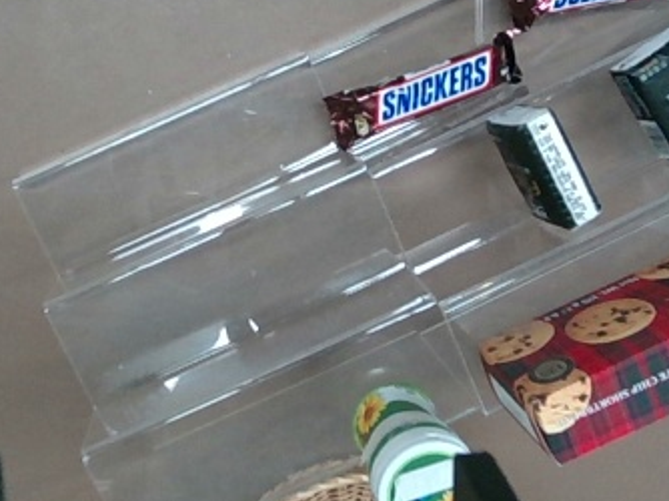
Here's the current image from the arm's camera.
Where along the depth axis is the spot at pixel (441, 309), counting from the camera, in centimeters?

47.5 cm.

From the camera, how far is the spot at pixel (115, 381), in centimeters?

Looks like 58.0 cm.

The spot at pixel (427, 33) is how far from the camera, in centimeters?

About 56.8 cm from the camera.

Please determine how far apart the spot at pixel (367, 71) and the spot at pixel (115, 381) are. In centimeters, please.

About 29.1 cm apart.

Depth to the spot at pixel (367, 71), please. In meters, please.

It's 0.568 m away.

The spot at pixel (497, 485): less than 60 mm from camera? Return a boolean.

false

